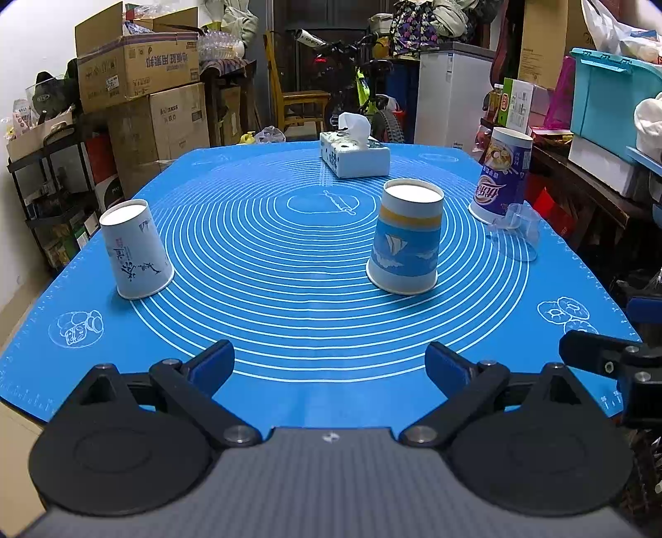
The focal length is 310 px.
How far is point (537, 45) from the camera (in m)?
0.682
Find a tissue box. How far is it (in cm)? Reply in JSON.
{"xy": [356, 156], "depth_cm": 44.1}
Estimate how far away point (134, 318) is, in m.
0.225
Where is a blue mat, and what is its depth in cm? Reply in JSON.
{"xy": [290, 331], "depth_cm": 22.3}
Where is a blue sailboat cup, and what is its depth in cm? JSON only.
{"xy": [405, 243], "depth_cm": 23.1}
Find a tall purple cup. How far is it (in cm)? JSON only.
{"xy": [501, 179], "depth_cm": 32.1}
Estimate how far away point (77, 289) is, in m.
0.250
